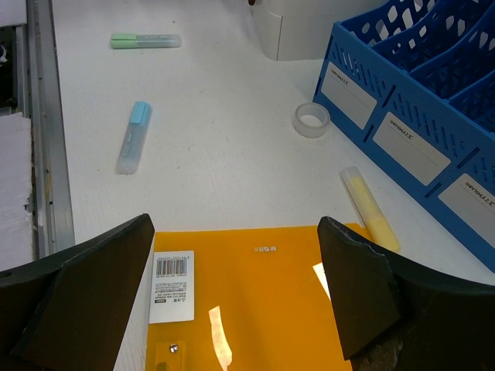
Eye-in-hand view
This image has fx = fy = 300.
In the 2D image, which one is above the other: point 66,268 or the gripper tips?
The gripper tips appear above point 66,268 in the 2D image.
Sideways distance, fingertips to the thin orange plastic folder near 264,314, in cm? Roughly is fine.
Roughly 2 cm to the right.
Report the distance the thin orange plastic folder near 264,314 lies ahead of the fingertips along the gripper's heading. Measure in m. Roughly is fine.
0.01 m in the pointing direction.
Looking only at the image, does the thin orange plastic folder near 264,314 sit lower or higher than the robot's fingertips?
In the image, the thin orange plastic folder near 264,314 appears lower than the robot's fingertips.
